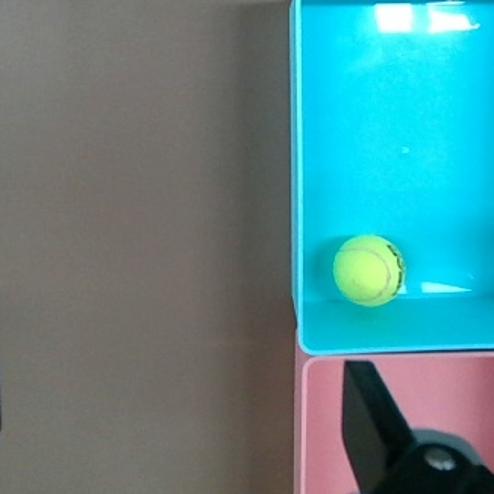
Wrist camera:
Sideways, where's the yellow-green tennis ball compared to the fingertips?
Right: 15.6 cm
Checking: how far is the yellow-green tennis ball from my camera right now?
53.4 cm
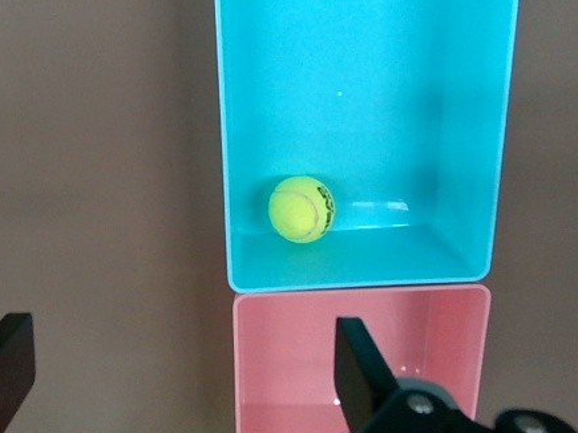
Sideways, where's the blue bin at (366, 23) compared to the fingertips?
Right: 15.6 cm
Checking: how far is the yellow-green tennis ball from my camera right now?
49.9 cm
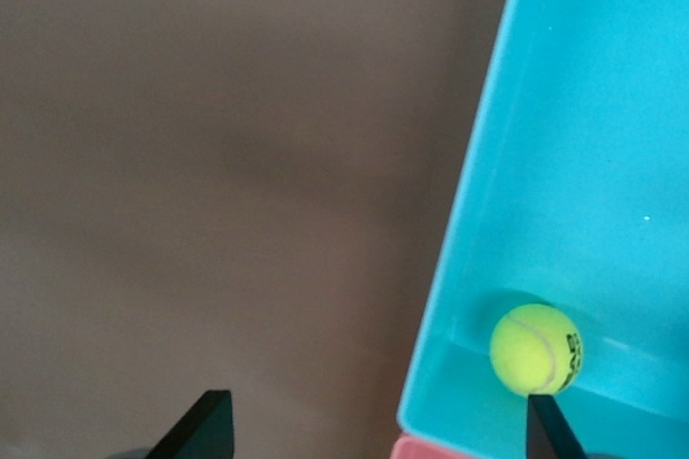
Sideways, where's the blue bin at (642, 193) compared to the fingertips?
Right: 16.1 cm
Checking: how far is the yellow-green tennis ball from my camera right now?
33.3 cm
